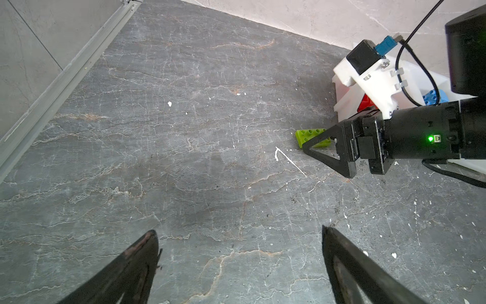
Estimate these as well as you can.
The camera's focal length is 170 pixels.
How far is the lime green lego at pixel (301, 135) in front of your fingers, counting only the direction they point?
Close to 22.4 centimeters.

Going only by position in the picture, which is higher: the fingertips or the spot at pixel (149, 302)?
In the picture, the fingertips appear higher than the spot at pixel (149, 302).

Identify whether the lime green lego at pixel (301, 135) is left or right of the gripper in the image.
The lime green lego at pixel (301, 135)? right.

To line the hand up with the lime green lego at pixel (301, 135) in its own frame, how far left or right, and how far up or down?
Go 11.2 centimeters to the right and 3.9 centimeters down.

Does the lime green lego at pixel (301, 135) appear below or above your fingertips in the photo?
The lime green lego at pixel (301, 135) appears above the fingertips in the photo.

